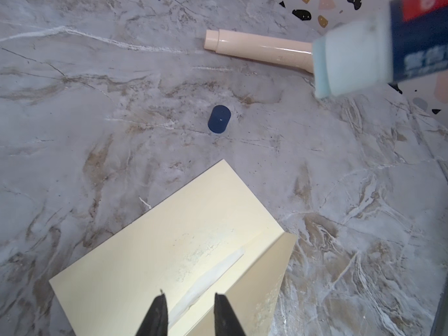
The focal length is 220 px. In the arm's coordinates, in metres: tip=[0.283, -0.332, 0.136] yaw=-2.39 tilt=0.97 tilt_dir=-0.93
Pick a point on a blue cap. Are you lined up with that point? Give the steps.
Blue cap: pixel (219, 118)
Going straight down, the gripper lands at: (166, 311)
Gap right in the picture ≈ 0.054 m
Gap up in the picture ≈ 0.203 m
Picture right, in the arm's axes = (cos(yaw), sin(yaw)) = (cos(-2.39), sin(-2.39)) = (-0.731, -0.683)
Picture up, in the arm's axes = (-sin(yaw), cos(yaw)) = (0.683, -0.731)
Move = gap right × picture right + gap up × picture up = 0.054 × (-0.731, -0.683) + 0.203 × (0.683, -0.731) = (0.099, -0.185) m
New position = tip + move = (0.283, -0.332) + (0.099, -0.185) = (0.382, -0.517) m
Length of the move = √(0.099² + (-0.185)²) = 0.210 m
Lined up (within 0.02 m)? 0.210 ≥ 0.02, so no
